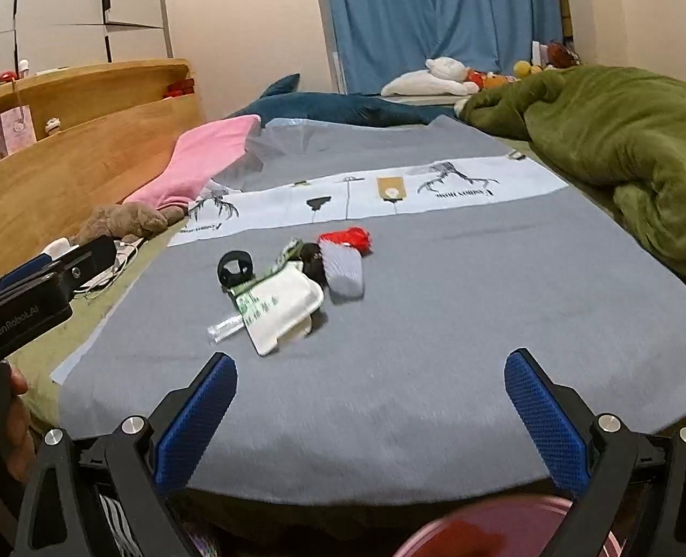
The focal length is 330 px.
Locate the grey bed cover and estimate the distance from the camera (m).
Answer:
(451, 342), 0.324 m

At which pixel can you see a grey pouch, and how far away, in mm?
(343,266), 415 mm

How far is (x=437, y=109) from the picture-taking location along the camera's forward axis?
4.269ft

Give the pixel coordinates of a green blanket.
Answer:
(665,170)

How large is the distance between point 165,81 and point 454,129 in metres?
1.334

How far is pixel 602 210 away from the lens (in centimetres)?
46.9

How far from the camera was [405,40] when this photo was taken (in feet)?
5.602

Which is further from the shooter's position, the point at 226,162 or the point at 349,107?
the point at 349,107

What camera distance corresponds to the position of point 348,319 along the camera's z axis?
15.19 inches

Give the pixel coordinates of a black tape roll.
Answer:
(234, 268)

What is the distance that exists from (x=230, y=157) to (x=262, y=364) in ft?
2.949

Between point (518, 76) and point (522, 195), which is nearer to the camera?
point (522, 195)

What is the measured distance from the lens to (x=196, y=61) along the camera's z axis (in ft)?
4.186

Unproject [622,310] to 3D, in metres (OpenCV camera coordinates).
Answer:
(0.315, 0.041, 0.276)

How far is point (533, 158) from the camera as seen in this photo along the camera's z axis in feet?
2.533

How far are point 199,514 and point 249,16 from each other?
1.794 m

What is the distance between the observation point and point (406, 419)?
26.4 cm

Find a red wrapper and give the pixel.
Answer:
[347, 239]

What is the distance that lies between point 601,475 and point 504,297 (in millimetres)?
345

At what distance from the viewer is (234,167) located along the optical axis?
995 millimetres

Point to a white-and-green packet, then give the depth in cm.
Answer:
(283,310), 36.5 cm

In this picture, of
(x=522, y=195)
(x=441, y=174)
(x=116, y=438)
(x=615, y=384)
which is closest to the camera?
(x=116, y=438)

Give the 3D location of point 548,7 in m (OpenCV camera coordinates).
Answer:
(1.392, -1.889, 1.369)
